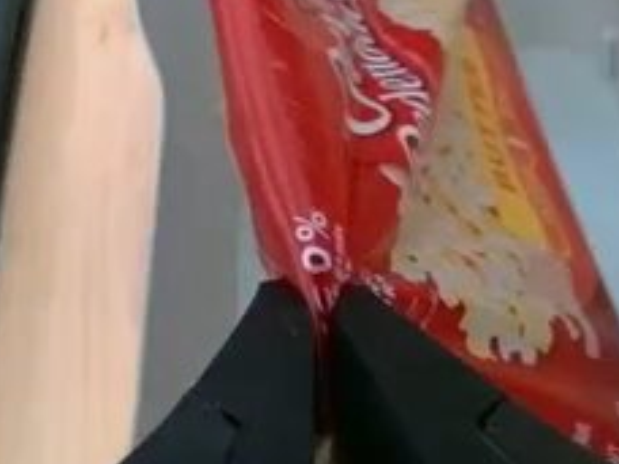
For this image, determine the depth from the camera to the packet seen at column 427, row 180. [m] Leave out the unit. 0.126
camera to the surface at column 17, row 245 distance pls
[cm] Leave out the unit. 31.9
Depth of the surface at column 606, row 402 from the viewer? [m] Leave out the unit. 0.132
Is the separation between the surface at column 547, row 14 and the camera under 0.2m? no
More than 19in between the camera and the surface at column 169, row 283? no
